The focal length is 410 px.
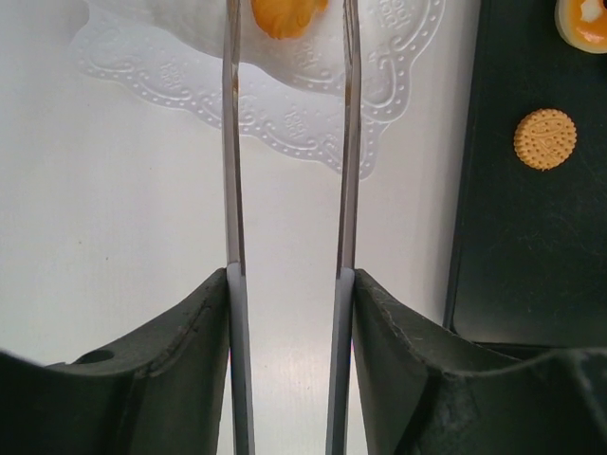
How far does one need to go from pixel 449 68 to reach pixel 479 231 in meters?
0.138

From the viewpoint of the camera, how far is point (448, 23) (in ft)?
1.082

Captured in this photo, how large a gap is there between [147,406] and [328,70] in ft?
0.590

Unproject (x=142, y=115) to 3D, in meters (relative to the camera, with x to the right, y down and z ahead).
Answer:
(-0.130, -0.091, 0.327)

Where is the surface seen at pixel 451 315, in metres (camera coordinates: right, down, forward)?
(0.127, 0.075, 0.350)

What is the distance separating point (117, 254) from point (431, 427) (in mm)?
329

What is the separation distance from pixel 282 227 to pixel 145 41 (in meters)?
0.182

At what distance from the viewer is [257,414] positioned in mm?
362

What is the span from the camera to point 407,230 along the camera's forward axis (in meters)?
0.349

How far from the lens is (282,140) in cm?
32.4

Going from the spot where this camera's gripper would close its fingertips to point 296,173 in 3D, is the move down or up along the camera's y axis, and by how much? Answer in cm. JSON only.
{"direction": "up", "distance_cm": 6.3}

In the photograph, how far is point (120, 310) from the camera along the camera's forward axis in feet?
1.133

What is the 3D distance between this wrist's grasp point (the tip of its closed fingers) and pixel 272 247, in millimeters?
197

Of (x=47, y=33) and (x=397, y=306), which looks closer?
(x=397, y=306)

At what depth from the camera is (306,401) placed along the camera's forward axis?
363 mm

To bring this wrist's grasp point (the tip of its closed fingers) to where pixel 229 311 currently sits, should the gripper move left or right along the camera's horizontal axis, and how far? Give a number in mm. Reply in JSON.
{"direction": "left", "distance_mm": 20}

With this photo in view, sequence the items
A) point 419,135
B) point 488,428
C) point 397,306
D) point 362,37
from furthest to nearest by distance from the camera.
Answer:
point 419,135 → point 362,37 → point 397,306 → point 488,428

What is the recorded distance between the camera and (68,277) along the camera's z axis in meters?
0.340

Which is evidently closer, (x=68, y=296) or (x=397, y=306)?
(x=397, y=306)

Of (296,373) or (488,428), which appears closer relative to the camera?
(488,428)

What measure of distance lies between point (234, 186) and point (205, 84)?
8.3 cm

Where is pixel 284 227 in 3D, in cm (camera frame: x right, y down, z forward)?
(-1.7, 0.0, 34.3)

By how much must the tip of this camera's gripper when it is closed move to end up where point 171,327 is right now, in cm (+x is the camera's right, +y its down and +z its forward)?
(-2.6, 0.4, -5.8)

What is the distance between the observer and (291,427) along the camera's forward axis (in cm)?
36.5

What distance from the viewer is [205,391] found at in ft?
0.326

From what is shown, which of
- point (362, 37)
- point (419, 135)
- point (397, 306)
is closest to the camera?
point (397, 306)

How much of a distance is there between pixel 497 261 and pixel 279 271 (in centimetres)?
18.9
